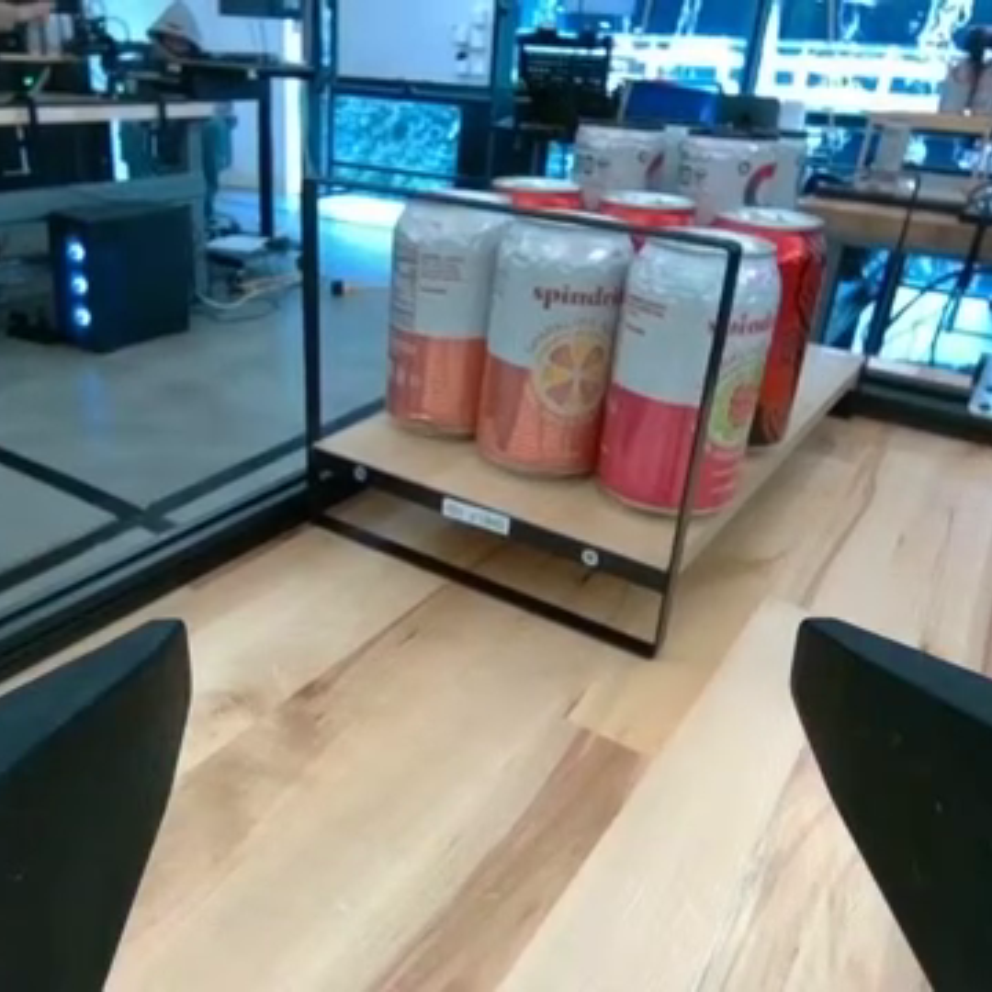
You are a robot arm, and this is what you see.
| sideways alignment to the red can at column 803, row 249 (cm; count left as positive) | -17.4 |
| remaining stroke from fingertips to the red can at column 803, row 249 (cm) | 33.9 |
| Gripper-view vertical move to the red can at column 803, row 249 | up |
